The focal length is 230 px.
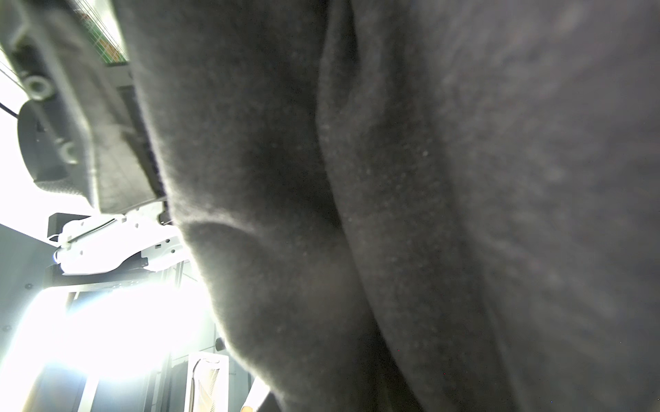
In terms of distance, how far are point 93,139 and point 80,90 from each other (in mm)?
11

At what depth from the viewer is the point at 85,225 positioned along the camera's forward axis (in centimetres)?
20.1

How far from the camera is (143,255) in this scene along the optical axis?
0.322 m

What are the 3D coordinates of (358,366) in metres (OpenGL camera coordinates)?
(0.008, -0.046, -0.070)

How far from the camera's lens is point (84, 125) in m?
0.059

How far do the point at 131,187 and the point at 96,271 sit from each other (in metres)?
0.268

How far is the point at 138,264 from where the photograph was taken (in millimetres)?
320

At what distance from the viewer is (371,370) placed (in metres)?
0.071

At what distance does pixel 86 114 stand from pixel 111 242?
22.3cm

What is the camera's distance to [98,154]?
0.066m

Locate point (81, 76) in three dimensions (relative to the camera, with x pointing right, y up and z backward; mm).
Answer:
(-65, 31, -61)

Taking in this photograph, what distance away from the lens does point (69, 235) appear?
0.683 ft

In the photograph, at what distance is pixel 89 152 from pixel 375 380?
0.103 meters

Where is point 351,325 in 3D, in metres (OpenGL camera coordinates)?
(0.007, -0.035, -0.071)

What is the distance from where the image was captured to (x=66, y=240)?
21.2 cm

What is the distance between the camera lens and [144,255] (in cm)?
32.2
